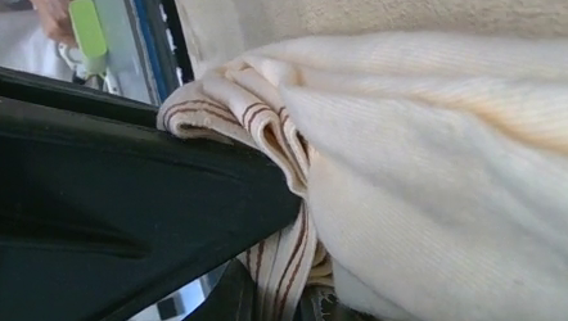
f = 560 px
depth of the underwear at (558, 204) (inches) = 2.4
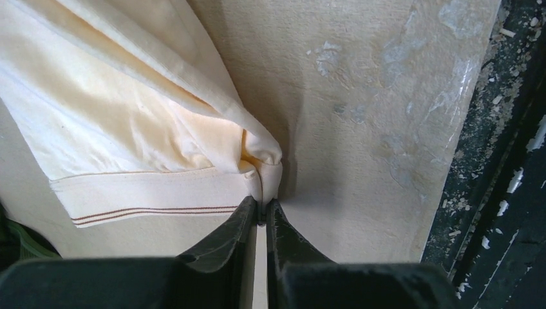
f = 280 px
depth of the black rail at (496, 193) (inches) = 4.5
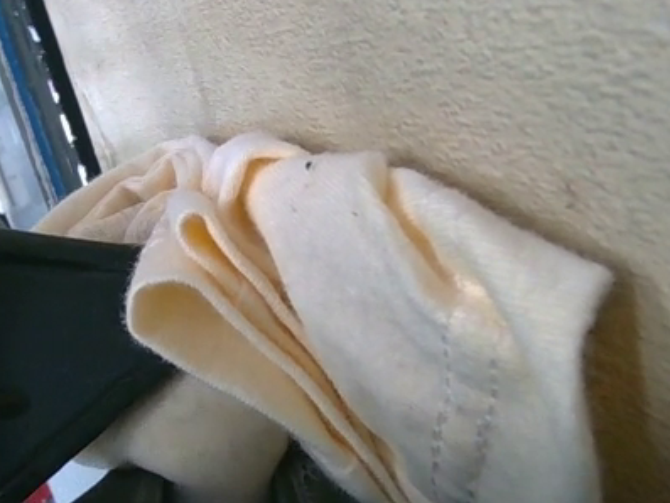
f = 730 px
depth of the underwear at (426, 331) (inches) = 2.8
